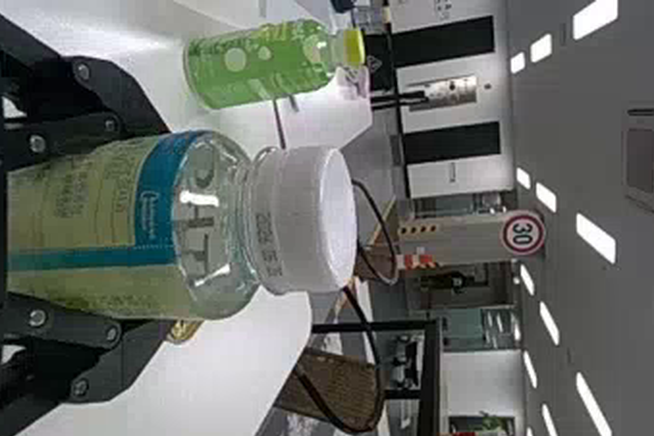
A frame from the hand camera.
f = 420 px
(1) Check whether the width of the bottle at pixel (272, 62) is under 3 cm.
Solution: Nope.
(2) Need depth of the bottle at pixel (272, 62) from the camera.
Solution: I'd estimate 34.7 cm.
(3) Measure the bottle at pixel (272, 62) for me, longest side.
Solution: About 15.3 cm, I think.
